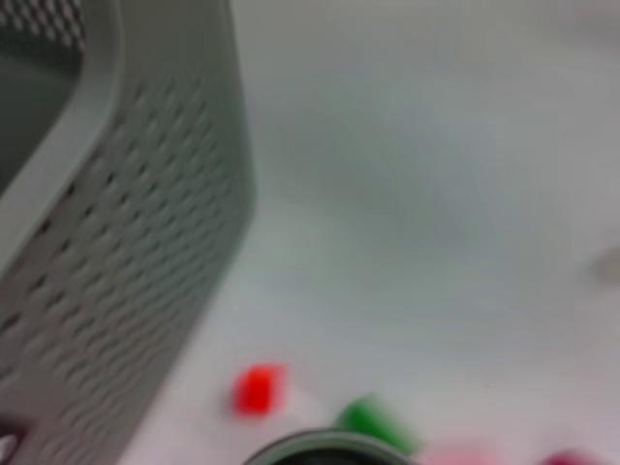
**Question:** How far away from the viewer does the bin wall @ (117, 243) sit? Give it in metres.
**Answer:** I'd say 0.179 m.

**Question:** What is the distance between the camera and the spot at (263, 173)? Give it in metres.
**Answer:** Looks like 0.323 m.

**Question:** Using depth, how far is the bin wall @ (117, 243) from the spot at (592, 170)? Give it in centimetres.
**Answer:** Roughly 25.5 cm in a straight line.

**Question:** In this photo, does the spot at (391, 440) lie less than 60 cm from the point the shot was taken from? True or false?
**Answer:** true

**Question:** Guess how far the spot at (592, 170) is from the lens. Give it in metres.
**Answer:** Its depth is about 0.318 m.

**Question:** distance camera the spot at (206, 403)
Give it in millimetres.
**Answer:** It's roughly 272 mm from the lens.

